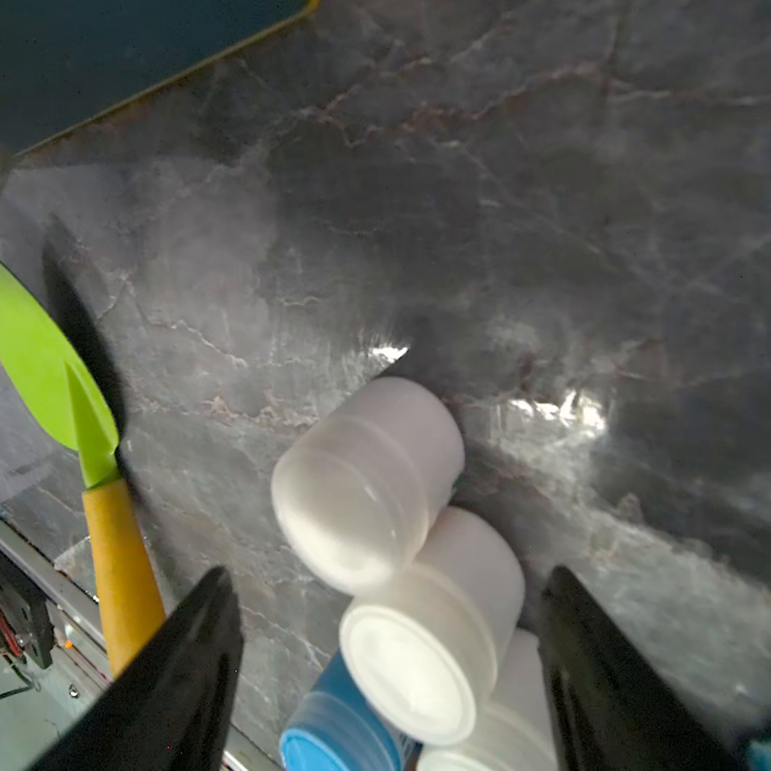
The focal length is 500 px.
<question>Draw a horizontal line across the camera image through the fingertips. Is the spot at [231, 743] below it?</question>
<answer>yes</answer>
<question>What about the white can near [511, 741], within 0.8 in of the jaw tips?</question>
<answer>no</answer>
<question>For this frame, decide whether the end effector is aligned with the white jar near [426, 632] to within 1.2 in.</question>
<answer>yes</answer>
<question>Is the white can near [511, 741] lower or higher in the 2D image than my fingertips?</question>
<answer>lower</answer>
